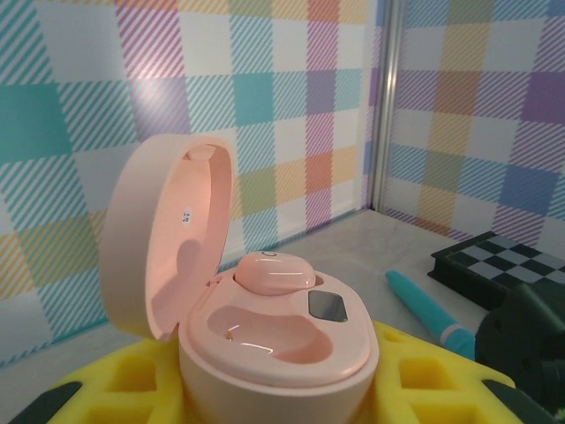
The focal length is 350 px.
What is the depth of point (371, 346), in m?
0.067
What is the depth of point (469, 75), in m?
0.714
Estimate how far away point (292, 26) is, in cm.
63.2
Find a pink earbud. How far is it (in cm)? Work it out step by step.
Pixel: (266, 273)
Opposite edges: (235, 273), (314, 273)
Apparent size = 314 - 235 = 79 px
True size ≈ 2.1 cm
Distance from the camera = focal length × true size / apparent size = 350 × 2.1 / 79 = 9.3 cm
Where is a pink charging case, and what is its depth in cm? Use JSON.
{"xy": [271, 358], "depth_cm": 5.7}
